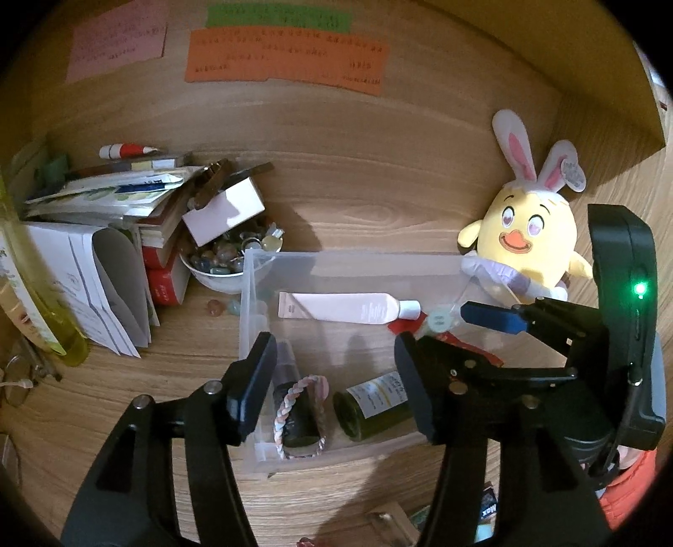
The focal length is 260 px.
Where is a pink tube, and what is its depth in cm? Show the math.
Position in the image: (341, 309)
Endpoints: (349, 293), (349, 323)
Size in the image = 323 − 293 = 30 px
True size ≈ 3.0 cm
Distance = focal length × true size ÷ size in the image = 260 × 3.0 ÷ 30 = 26.0 cm
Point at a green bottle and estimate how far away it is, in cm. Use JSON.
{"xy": [374, 404], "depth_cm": 15.0}
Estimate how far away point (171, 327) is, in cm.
21.4
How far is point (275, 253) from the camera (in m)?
0.21
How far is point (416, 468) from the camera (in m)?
0.15
